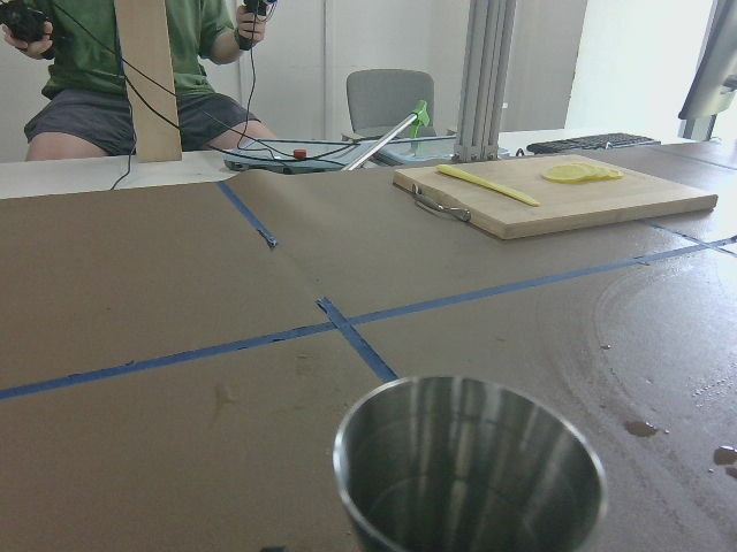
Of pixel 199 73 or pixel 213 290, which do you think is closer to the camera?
pixel 213 290

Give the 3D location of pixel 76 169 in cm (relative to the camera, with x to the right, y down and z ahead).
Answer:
(-62.2, -23.3, 113.8)

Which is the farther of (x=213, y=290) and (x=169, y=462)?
(x=213, y=290)

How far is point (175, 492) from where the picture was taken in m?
0.233

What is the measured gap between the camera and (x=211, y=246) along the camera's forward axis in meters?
0.490

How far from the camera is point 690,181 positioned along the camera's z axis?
78.5 centimetres

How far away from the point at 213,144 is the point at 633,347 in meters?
1.368

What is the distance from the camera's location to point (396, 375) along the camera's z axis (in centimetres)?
31.7

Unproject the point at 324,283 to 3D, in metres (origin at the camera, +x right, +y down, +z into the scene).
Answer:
(-0.036, 0.004, 0.427)

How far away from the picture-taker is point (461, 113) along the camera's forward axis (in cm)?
80.5

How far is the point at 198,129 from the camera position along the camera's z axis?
1500 millimetres

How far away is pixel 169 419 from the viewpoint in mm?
276

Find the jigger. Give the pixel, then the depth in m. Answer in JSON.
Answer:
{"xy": [472, 472], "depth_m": 0.190}

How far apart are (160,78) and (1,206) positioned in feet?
2.221

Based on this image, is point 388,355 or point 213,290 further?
point 213,290

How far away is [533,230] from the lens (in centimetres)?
53.7

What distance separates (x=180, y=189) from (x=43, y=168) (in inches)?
26.70

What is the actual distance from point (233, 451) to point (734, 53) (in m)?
1.401
